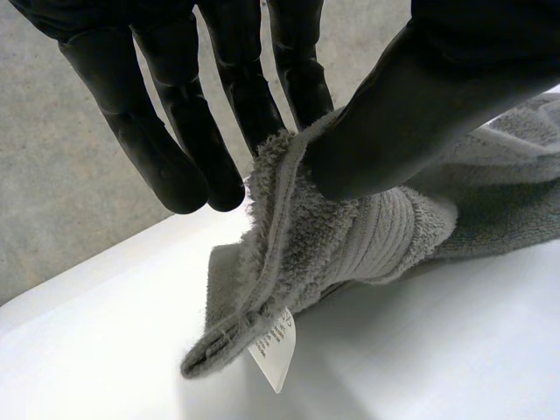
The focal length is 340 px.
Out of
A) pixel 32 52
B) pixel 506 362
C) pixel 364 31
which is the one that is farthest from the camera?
pixel 364 31

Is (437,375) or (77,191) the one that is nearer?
(437,375)

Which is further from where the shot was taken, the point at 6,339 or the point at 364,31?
the point at 364,31

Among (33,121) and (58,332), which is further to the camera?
(33,121)

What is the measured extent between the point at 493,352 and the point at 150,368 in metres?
0.263

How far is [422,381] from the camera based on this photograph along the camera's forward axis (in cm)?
19.6

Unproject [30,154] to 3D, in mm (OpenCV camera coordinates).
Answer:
(-415, -97, 563)

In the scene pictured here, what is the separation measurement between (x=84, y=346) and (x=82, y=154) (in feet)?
1.179

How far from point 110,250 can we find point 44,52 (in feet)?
1.122

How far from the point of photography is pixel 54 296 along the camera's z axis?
532mm

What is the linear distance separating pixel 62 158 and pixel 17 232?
147 millimetres

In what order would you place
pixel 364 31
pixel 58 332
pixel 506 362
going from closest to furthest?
1. pixel 506 362
2. pixel 58 332
3. pixel 364 31

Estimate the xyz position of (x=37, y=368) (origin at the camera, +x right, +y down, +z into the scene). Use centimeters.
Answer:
(-26.2, 16.8, 36.5)

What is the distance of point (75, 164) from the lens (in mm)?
594

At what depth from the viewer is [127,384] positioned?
290 millimetres

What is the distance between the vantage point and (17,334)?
0.461 m

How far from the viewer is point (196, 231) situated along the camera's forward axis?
1.800ft

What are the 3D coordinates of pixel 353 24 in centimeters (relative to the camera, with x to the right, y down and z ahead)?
(16.1, -41.6, 75.4)

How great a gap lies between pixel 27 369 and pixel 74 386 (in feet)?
0.340

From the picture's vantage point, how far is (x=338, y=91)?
30.51 inches

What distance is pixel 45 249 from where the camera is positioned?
60.4cm

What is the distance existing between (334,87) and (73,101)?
20.36 inches

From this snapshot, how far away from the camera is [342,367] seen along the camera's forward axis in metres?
0.222
